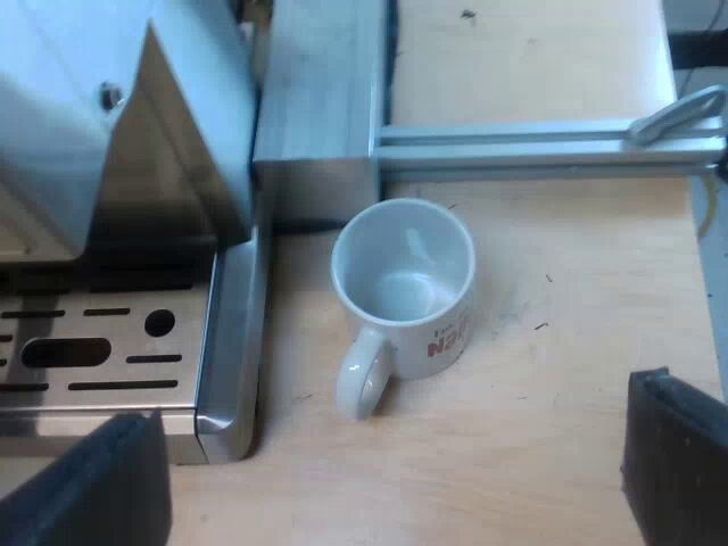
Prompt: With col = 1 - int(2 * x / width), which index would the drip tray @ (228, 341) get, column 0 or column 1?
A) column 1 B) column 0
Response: A

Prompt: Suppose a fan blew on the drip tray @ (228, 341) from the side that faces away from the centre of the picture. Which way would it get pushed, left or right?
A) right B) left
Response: A

